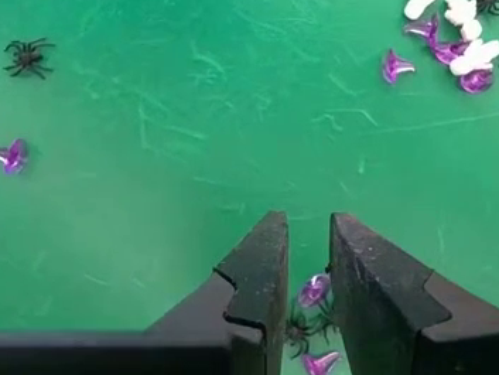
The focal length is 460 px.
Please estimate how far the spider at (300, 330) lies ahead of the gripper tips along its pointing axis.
0.132 m.
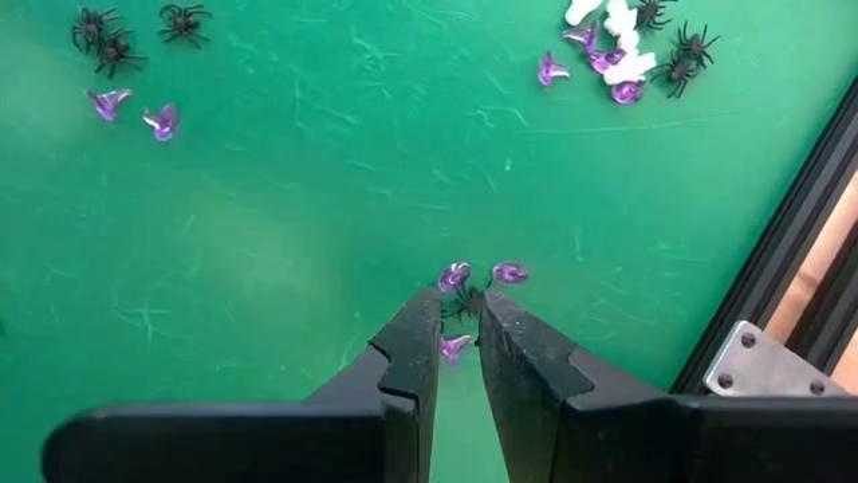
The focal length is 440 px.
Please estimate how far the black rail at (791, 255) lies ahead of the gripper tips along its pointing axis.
0.175 m.
